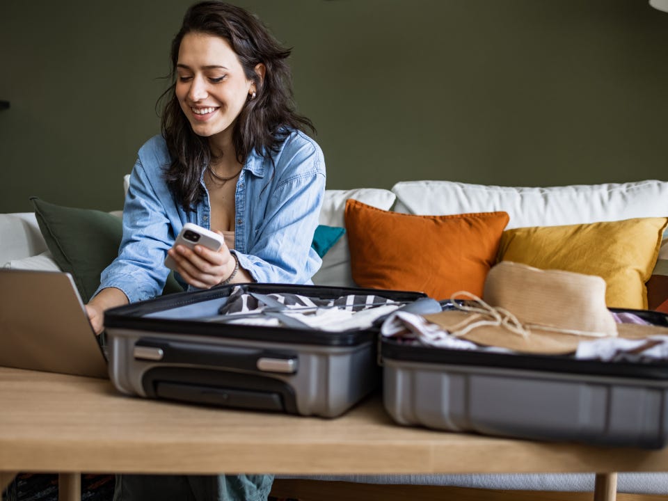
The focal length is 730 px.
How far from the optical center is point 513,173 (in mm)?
3071

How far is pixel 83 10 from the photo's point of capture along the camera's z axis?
3694 mm

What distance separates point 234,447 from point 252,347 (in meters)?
0.09

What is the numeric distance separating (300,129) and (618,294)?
3.10 feet

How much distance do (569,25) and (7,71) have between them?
286cm

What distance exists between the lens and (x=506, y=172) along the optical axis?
10.1ft

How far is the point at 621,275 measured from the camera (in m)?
1.93

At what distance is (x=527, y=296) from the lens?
2.30 ft

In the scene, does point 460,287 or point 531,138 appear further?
point 531,138

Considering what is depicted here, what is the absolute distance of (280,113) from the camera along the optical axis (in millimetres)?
1581

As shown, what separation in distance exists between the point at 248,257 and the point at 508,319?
0.64 m

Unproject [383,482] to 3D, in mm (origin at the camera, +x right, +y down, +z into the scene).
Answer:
(110, 514, 1616)

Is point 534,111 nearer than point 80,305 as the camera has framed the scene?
No

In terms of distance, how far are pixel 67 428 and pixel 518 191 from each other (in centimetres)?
201

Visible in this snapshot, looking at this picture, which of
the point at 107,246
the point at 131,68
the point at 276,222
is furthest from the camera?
the point at 131,68

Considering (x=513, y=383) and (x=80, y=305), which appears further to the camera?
(x=80, y=305)

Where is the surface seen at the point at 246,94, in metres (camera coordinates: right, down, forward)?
(-0.18, -0.33, 1.53)

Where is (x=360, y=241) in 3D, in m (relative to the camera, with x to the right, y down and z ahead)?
(0.08, -0.03, 2.25)

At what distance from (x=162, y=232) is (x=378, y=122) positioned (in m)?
2.00

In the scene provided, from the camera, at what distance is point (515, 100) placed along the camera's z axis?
3046mm

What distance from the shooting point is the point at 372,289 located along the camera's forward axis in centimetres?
94

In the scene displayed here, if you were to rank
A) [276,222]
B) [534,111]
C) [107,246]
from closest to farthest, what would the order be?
[276,222], [107,246], [534,111]

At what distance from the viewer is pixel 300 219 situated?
1376mm
